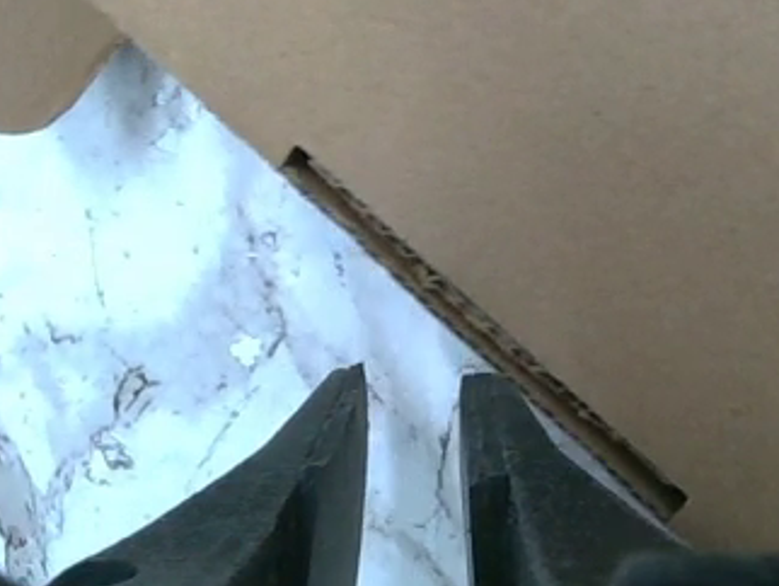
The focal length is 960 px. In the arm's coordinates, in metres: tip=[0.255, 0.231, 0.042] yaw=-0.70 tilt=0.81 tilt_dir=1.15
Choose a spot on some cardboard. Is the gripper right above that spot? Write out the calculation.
Cardboard: at (8, 42)
Spot straight below the gripper: (459, 353)
Offset right in the image: about -0.072 m
Offset up in the image: about 0.056 m
Image right, in the arm's axes = (cos(yaw), sin(yaw)) = (cos(-0.70), sin(-0.70)) = (0.765, -0.644)
Image up, in the arm's axes = (-sin(yaw), cos(yaw)) = (0.644, 0.765)
Move = offset right * image right + offset up * image up = -0.072 * (0.765, -0.644) + 0.056 * (0.644, 0.765) = (-0.019, 0.089) m
New position = tip + move = (0.255, 0.231) + (-0.019, 0.089) = (0.236, 0.320) m
Length of the move = sqrt((-0.019)^2 + 0.089^2) = 0.091 m
Lined up (within 0.02 m)? 0.091 >= 0.02, so no
